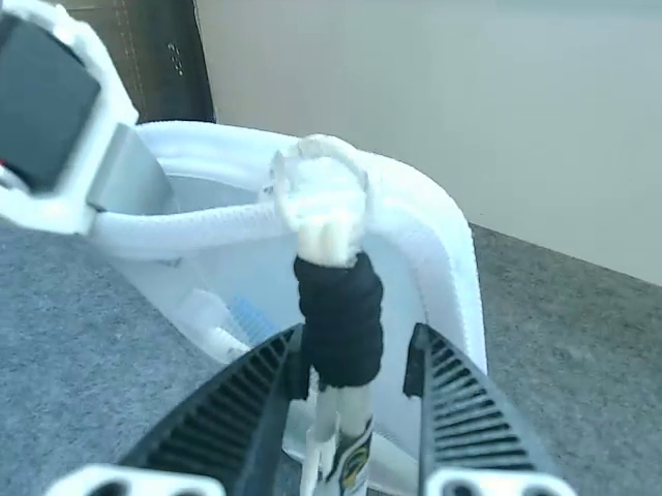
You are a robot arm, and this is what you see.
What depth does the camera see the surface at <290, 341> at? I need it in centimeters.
11.7
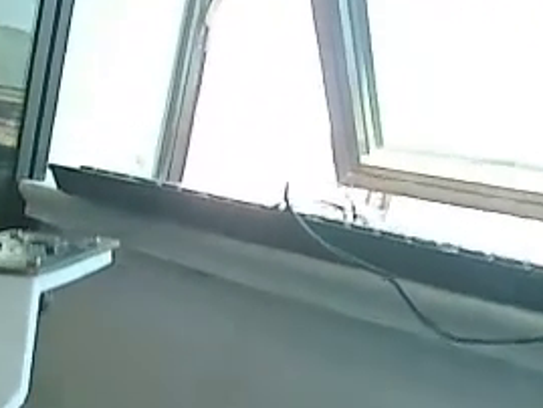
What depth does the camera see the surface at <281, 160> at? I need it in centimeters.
101.5
